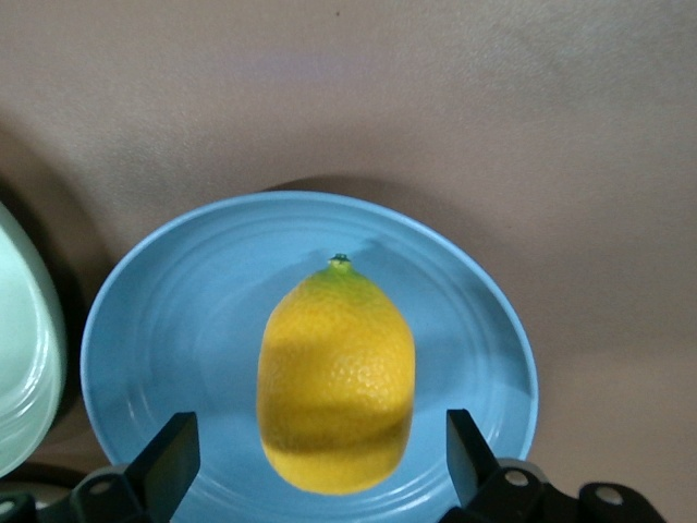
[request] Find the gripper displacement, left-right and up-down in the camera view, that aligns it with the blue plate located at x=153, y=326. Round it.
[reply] 8 centimetres left, then 3 centimetres up
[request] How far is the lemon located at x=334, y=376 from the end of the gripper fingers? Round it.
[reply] 3 centimetres
